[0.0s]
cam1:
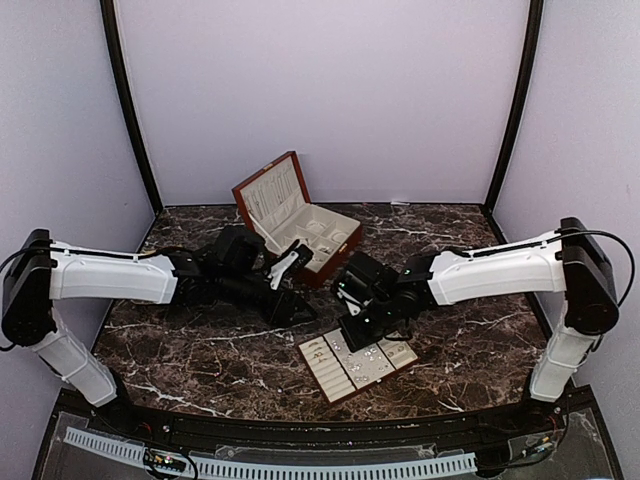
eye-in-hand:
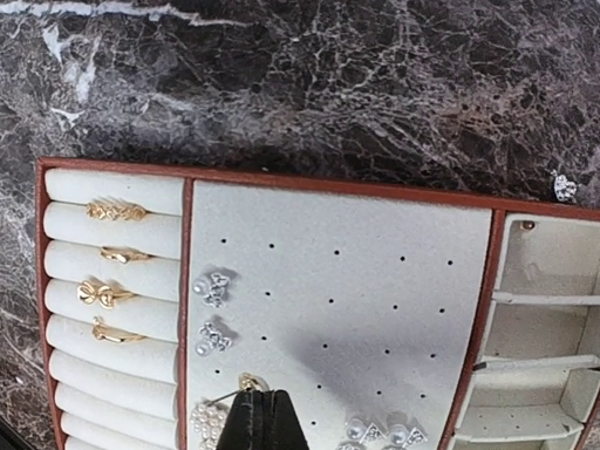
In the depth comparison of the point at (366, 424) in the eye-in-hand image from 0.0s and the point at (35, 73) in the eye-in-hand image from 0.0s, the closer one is the point at (366, 424) in the eye-in-hand image from 0.0s.
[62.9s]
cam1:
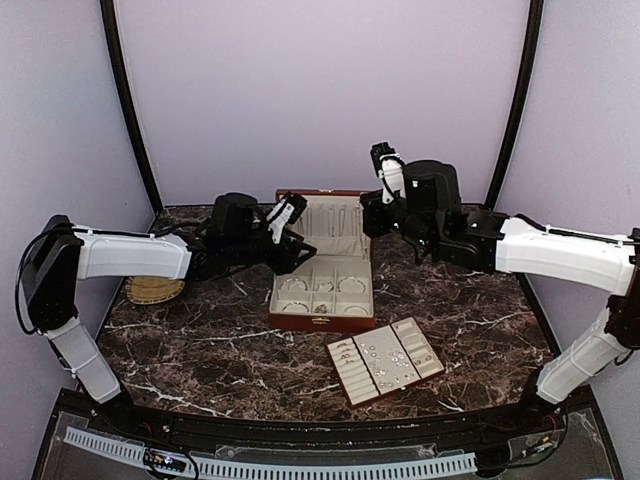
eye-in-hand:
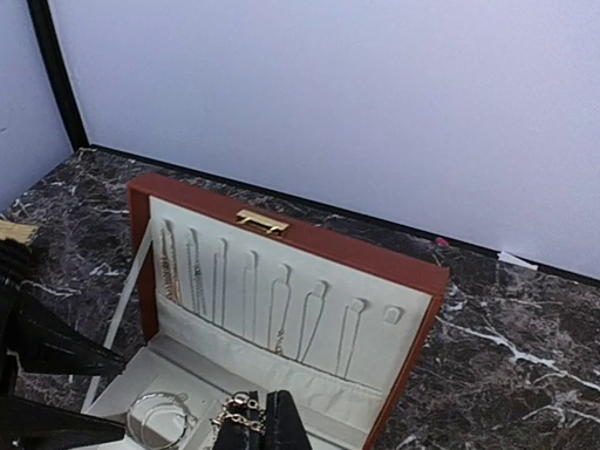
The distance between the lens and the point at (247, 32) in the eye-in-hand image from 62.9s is 48 cm.
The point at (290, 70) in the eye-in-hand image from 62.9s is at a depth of 50 cm.
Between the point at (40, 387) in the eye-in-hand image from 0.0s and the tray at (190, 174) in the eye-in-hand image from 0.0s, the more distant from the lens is the point at (40, 387) in the eye-in-hand image from 0.0s.
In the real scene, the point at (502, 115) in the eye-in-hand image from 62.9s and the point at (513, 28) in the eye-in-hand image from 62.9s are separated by 11 cm, point to point.
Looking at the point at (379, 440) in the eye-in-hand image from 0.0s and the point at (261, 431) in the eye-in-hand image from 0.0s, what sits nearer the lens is the point at (261, 431) in the eye-in-hand image from 0.0s.
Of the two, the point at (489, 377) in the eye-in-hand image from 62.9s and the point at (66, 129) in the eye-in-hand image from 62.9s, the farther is the point at (66, 129) in the eye-in-hand image from 62.9s.
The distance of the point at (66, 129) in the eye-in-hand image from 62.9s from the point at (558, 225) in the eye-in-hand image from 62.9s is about 92 cm.
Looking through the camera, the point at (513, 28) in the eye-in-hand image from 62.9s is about 36 cm away.
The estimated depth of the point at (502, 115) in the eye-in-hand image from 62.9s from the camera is 43 cm.
